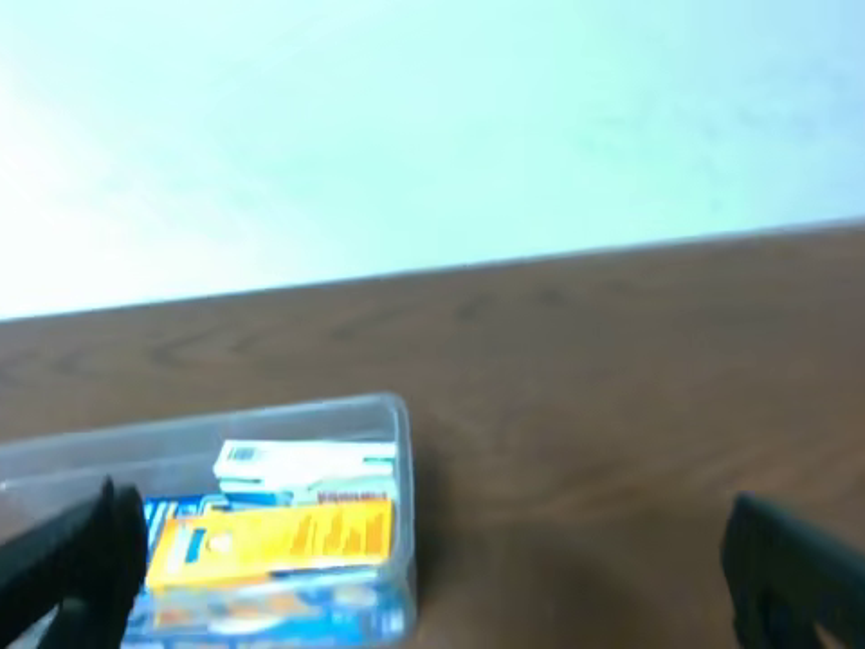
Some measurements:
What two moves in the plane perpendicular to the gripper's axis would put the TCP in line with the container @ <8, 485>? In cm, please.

30.2 to the left, 20.4 down

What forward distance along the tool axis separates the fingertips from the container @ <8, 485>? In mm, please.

250

